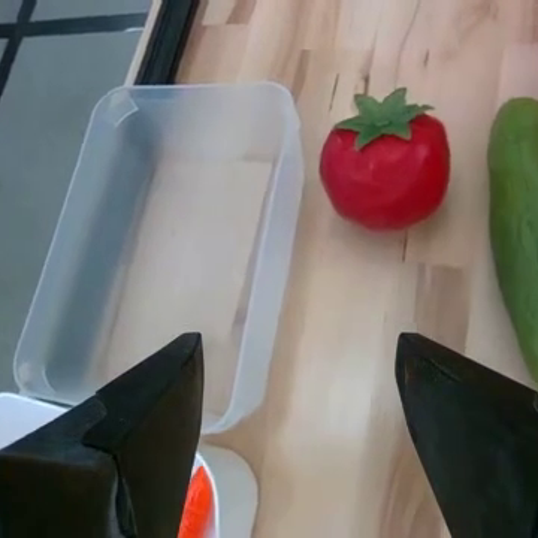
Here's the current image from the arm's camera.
### From the camera's view, is it false that the orange carrot is to the left of the gripper?
no

### Hit the white bin located at column 169, row 260 from its left side, as seen in the image: would it move toward the picture's middle?
yes

### Which should a helper touch first if told to work through the objects from left to right in this photo, the orange carrot or the round red toy tomato located at column 386, row 154?
the orange carrot

### With col = int(2 * x / width), which index would the round red toy tomato located at column 386, row 154 get, column 0 or column 1?
column 1

### Compared with the round red toy tomato located at column 386, row 154, does the orange carrot have more room between it and the photo's top edge?
yes

